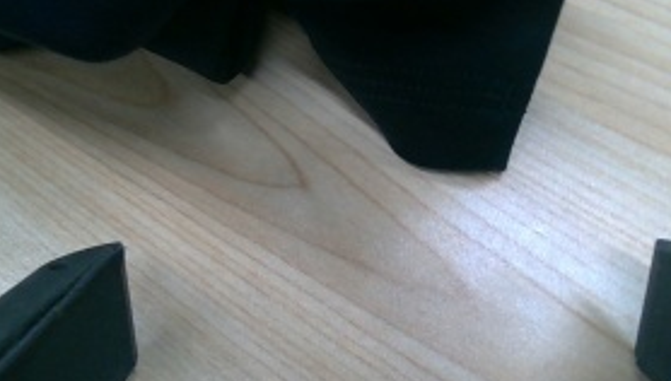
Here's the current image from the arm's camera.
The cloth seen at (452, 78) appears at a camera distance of 9.9 cm.
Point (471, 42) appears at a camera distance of 9.5 cm.
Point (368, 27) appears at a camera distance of 9.7 cm.
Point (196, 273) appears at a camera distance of 10.2 cm.
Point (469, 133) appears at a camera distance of 10.5 cm.
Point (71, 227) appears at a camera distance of 10.7 cm.
